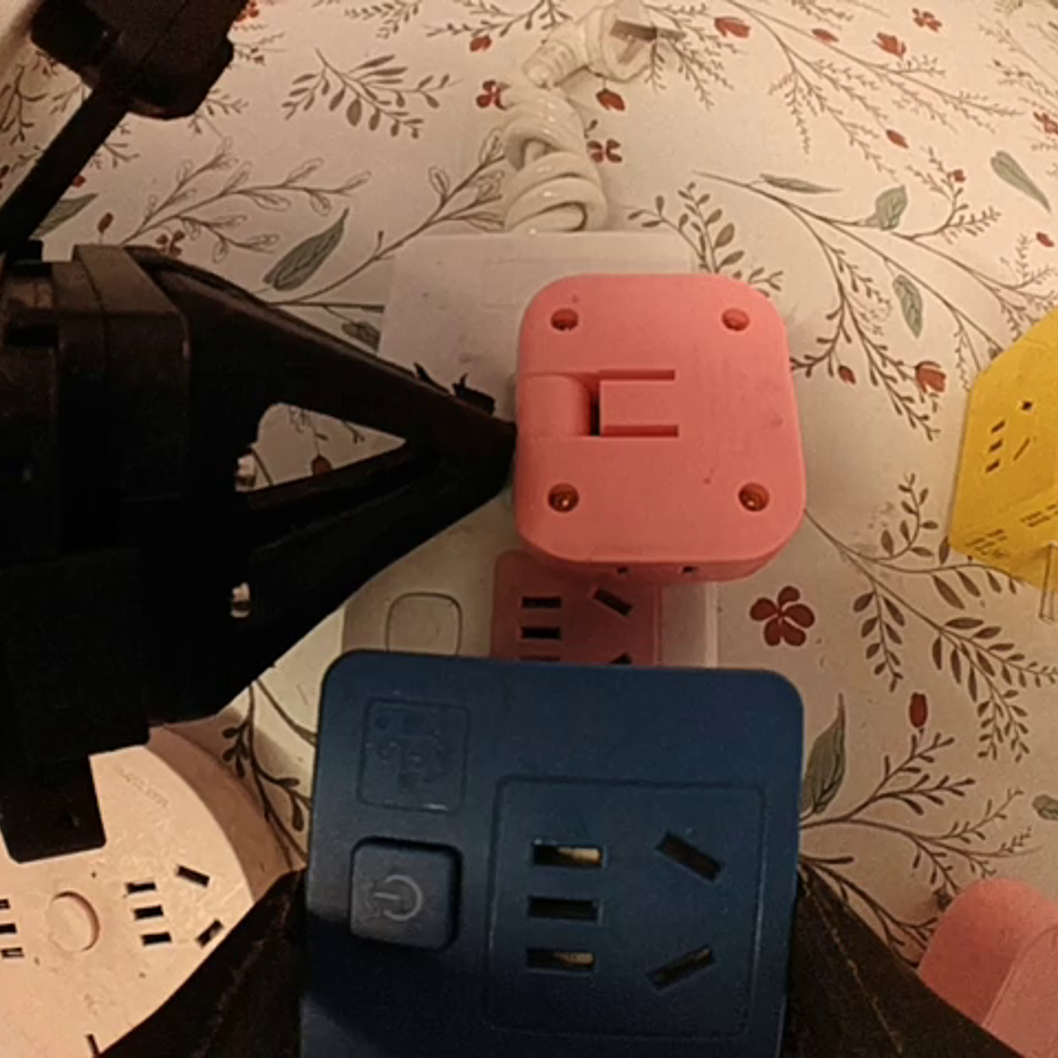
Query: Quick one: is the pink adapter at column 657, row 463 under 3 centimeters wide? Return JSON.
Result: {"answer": false}
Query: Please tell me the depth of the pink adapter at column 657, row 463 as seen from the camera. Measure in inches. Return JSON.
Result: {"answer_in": 5.4}
